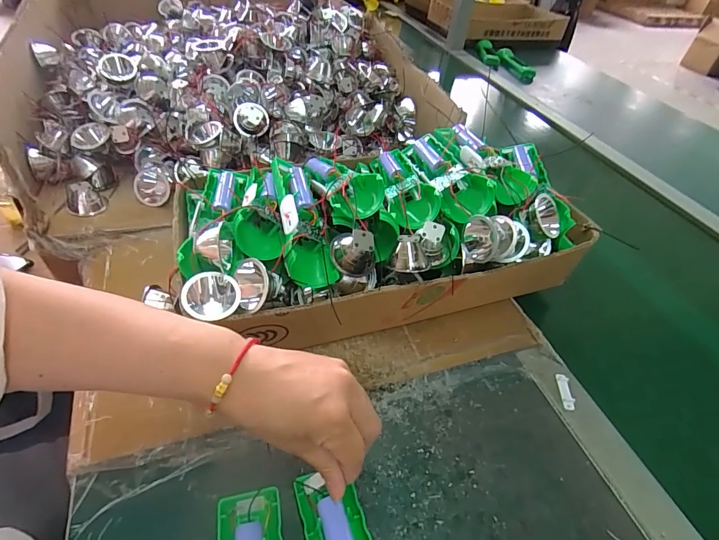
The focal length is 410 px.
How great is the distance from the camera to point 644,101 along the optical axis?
1919 mm

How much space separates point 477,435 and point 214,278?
0.842ft

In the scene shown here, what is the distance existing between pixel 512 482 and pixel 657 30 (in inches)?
103.00

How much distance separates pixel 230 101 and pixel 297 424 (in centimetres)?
44.9

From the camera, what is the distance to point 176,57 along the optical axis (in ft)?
1.878

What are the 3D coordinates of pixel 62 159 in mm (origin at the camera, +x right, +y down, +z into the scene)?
(-345, -128, 476)

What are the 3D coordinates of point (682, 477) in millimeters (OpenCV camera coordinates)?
(313, 201, 397)

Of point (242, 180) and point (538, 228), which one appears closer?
point (538, 228)

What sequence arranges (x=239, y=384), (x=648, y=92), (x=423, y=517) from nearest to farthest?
(x=239, y=384), (x=423, y=517), (x=648, y=92)

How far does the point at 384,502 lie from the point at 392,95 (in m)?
0.504

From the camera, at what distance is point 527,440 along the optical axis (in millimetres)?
345

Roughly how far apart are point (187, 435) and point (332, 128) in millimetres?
426

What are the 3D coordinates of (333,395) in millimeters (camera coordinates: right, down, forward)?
(-16, 76, 247)

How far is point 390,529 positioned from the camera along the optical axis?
0.977 feet

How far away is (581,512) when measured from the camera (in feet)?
1.008

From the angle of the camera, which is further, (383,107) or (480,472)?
(383,107)

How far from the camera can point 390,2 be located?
1209 mm

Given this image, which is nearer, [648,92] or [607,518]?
[607,518]

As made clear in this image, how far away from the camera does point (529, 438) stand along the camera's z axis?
0.347 m

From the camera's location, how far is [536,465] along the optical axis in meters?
0.331

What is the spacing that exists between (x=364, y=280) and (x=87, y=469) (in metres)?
0.261

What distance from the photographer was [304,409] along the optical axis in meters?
0.243

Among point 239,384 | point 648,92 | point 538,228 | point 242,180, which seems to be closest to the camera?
point 239,384
